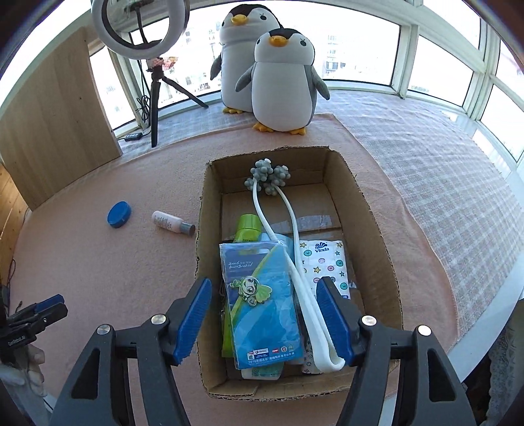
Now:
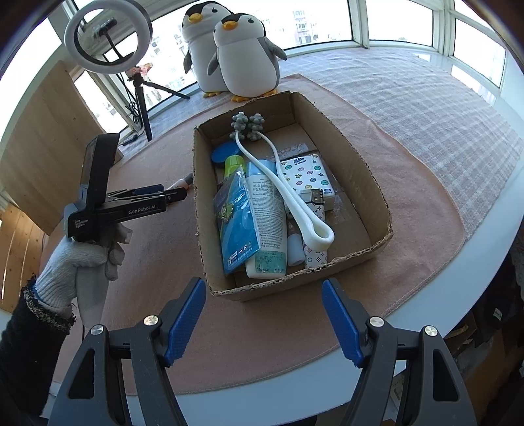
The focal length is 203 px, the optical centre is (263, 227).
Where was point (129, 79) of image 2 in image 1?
[149, 69]
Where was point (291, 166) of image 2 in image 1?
[311, 253]
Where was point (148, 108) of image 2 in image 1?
[160, 106]
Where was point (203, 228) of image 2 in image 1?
hidden
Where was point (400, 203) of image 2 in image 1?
[409, 307]
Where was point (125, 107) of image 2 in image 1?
[137, 100]
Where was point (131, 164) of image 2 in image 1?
[127, 170]
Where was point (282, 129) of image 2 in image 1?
[305, 187]
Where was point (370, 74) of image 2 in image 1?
[404, 134]
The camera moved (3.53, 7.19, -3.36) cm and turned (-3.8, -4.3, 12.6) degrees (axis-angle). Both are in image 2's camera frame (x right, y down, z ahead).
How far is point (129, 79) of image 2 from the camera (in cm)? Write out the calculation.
Same point in image 1: (149, 69)
Lens distortion: too large to triangulate
Depth ≈ 33.0 cm
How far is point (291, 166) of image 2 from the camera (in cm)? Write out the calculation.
Same point in image 1: (311, 253)
Lens distortion: small
Corrected for the turn = (311, 253) rotated by (3.8, 4.3, -12.6) degrees = (330, 227)
Parallax in y = 227 - 166 = 61 px
Pixels from centre = 227 - 227 = 0 px
Depth = (focal length · move down - pixels from centre · move ahead) / parallax = (203 · 7.19 - 0 · (-3.36)) / 61 = (1459.57 - 0) / 61 = 1459.57 / 61 = 23.9 cm
